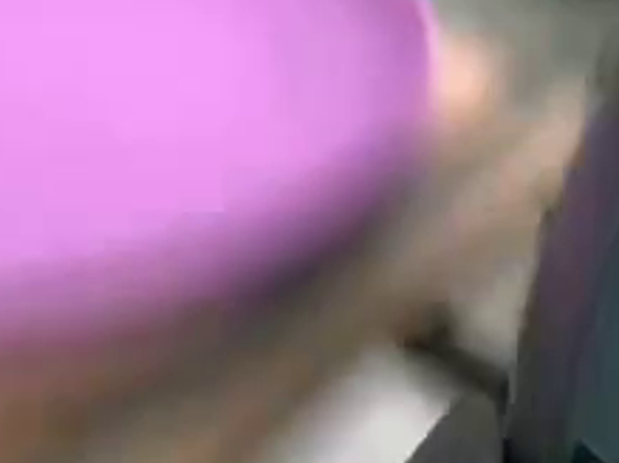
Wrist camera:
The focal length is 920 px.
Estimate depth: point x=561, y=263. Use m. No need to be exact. The camera is 0.09 m from point x=561, y=263.
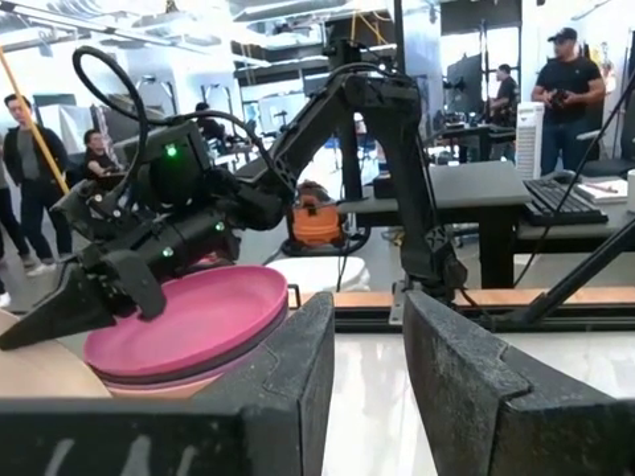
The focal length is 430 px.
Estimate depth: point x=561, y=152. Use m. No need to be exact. The camera is 3.09 m from point x=561, y=152.
